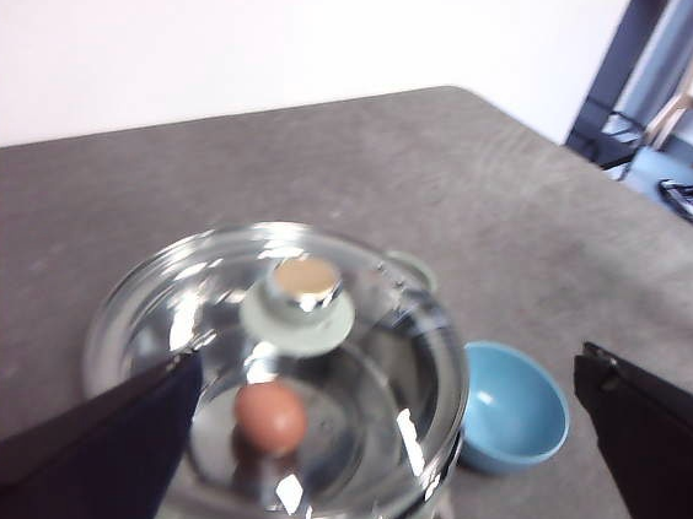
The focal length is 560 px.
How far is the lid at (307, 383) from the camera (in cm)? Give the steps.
Physical size ≈ 23.5 cm
Edge pixels: (91, 328), (459, 423)
Apparent size = √((459 − 91)² + (423 − 328)²) = 380 px
Distance from the camera = focal length × physical size / apparent size = 560 × 23.5 / 380 = 34.6 cm
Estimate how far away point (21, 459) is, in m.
0.063
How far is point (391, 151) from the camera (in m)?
0.888
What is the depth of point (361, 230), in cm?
71.4
